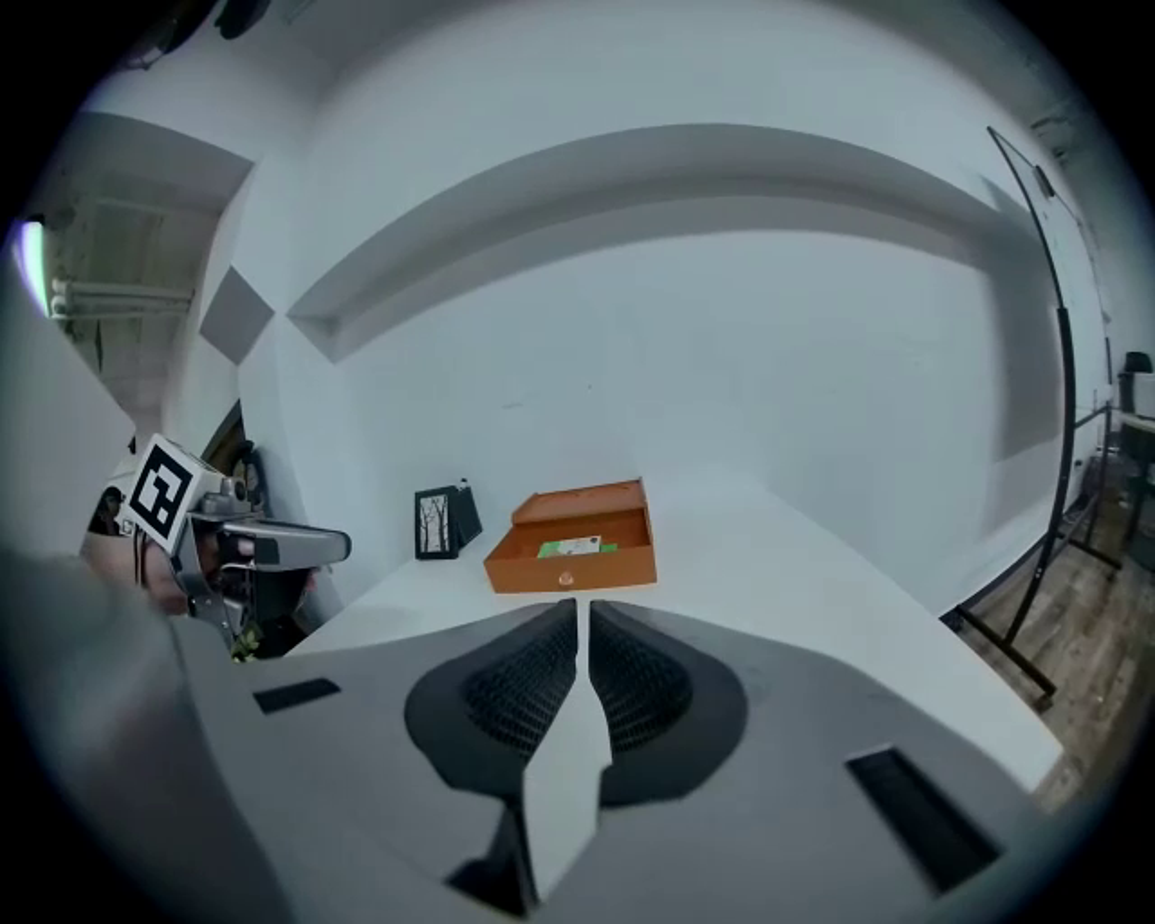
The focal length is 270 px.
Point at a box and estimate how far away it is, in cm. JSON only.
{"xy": [610, 511], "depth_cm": 48.2}
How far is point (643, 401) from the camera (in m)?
0.57
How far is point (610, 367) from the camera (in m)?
0.57
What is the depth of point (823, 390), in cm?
49.7
